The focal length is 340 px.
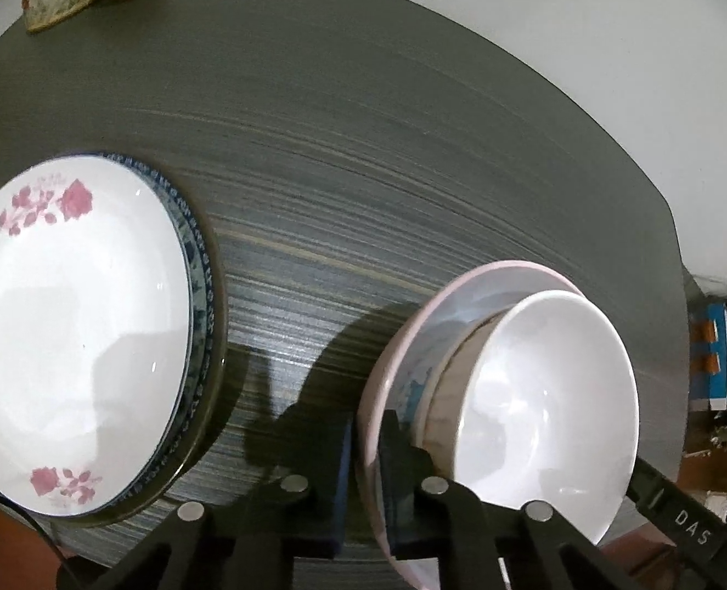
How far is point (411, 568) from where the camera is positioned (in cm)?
8.1

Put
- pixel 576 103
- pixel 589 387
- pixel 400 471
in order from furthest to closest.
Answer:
pixel 576 103 → pixel 589 387 → pixel 400 471

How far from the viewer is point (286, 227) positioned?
16.0 cm

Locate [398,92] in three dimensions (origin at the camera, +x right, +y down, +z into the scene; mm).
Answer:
(24, -147, 211)

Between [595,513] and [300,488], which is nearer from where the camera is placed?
[300,488]

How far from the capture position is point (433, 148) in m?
0.207

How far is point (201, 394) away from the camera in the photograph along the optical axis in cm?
11.2

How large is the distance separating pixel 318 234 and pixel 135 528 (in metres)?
0.170

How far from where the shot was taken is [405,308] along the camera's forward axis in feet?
0.562

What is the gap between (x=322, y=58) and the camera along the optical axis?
0.651 ft

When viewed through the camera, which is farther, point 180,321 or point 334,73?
point 334,73

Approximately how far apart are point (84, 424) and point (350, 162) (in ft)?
0.614

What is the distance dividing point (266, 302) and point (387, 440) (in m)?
0.085

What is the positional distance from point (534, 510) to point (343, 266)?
0.133 metres

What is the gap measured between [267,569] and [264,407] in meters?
0.096

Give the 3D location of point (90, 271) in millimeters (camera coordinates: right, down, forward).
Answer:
(-121, -14, 114)

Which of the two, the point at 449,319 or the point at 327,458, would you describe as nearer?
the point at 327,458

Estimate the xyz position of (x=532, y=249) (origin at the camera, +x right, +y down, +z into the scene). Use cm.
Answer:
(11.9, -3.4, 21.7)

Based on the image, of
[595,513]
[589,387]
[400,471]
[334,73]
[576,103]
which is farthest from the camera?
[576,103]

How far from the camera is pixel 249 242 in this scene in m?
0.153

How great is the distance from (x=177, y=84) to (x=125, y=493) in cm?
22.1

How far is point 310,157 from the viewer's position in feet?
0.572

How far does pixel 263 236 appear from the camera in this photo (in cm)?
15.6
